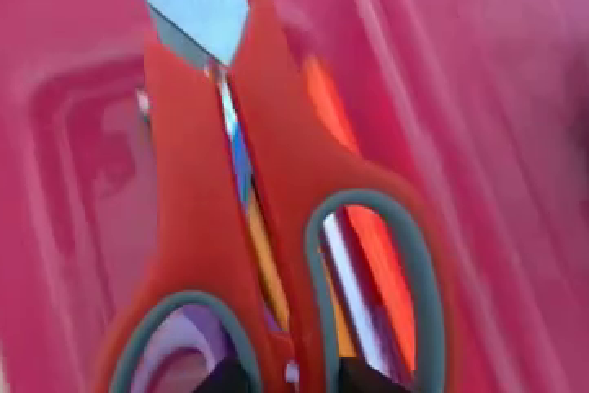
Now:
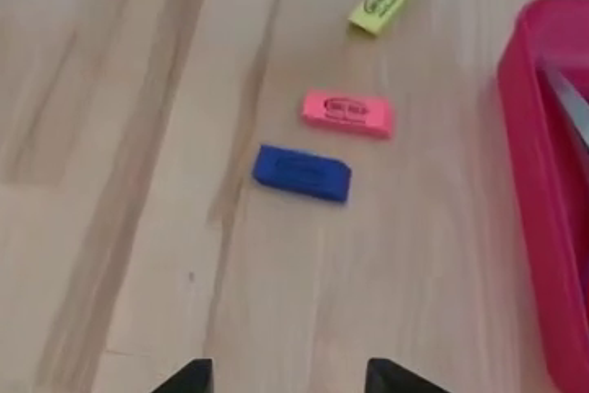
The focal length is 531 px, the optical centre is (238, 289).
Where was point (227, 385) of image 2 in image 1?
out of view
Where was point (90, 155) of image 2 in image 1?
out of view
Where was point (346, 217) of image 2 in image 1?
out of view
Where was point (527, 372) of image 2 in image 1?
out of view
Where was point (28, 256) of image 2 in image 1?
out of view
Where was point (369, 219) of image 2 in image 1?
out of view
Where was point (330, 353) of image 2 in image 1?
out of view
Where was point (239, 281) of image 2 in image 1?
out of view
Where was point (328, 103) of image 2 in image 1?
out of view
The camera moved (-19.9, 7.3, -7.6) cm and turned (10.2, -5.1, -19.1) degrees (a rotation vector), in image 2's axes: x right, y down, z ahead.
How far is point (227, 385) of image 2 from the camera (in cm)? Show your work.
In image 1: out of view, so can't triangulate
Depth ≈ 23.4 cm
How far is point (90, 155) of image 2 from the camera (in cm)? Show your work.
In image 1: out of view, so can't triangulate
Depth ≈ 28.4 cm
